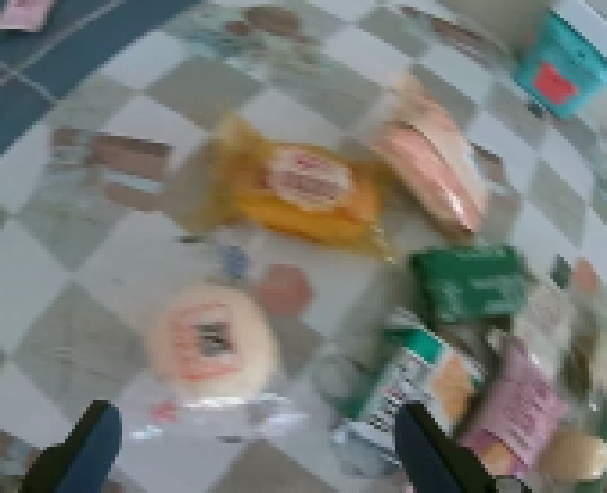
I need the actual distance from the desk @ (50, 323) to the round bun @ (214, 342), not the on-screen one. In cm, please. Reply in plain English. Measured point to point, the desk @ (50, 323) and the round bun @ (214, 342) are 11.0 cm apart.
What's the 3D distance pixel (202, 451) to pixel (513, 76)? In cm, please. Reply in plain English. The direct distance between pixel (202, 451) and pixel (513, 76) works out to 43.3 cm.
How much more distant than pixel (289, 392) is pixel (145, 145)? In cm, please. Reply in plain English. Compared with pixel (289, 392), pixel (145, 145) is farther from the lens by 4.2 cm.
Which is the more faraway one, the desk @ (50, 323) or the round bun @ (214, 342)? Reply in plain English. Of the pair the desk @ (50, 323) and the round bun @ (214, 342), the one farther out is the desk.
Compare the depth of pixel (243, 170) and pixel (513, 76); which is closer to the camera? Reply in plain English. In the depth comparison of pixel (243, 170) and pixel (513, 76), the closer one is pixel (243, 170).
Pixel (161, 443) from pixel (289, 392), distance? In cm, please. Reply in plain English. Taking depth into account, pixel (161, 443) and pixel (289, 392) are 7.4 cm apart.
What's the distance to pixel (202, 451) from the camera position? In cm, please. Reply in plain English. Pixel (202, 451) has a depth from the camera of 17.9 cm.
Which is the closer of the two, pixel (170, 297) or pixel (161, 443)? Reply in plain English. Of pixel (170, 297) and pixel (161, 443), the lower depth value goes to pixel (161, 443).
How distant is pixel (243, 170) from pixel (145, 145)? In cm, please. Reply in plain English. Between pixel (145, 145) and pixel (243, 170), the distance is 9.0 cm.
